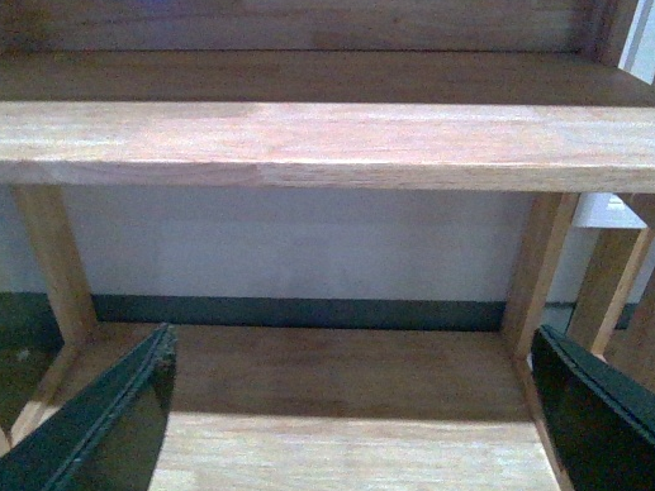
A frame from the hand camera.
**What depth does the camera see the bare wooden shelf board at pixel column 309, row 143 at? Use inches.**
12.5 in

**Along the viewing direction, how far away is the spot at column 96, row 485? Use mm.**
71 mm

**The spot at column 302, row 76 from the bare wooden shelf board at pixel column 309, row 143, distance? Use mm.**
165 mm

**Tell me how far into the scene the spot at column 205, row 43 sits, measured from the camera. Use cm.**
53.5 cm

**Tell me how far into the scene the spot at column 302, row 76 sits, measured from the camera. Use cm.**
45.6 cm

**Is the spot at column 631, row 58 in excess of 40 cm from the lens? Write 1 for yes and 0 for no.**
1

